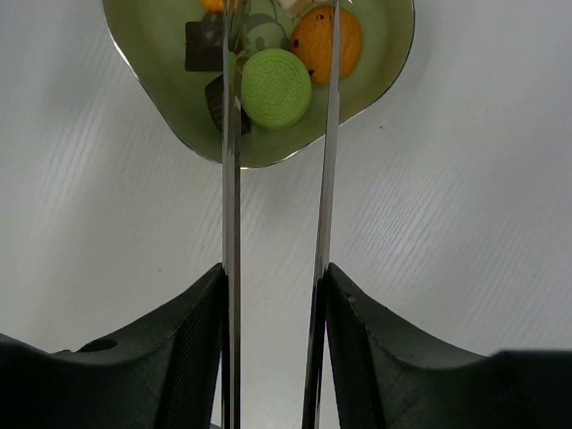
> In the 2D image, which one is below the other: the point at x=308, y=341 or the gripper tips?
the point at x=308, y=341
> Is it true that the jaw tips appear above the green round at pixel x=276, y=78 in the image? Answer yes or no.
no
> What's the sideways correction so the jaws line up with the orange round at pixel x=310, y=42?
0.019 metres right
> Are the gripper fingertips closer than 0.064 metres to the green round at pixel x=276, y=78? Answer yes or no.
no
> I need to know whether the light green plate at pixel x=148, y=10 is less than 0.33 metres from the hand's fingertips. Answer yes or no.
yes
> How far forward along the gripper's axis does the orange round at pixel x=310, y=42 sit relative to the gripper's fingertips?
0.134 metres
